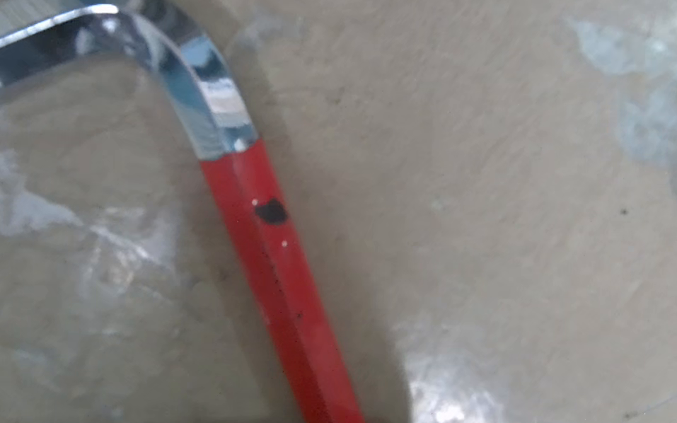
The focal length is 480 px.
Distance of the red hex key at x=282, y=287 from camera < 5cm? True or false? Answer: false
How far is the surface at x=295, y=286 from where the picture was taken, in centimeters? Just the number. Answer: 8
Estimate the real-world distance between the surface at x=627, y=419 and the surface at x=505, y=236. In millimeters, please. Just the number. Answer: 51
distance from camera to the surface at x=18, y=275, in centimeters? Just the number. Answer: 8
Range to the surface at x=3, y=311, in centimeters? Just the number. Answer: 8
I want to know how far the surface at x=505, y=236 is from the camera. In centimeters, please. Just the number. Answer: 9
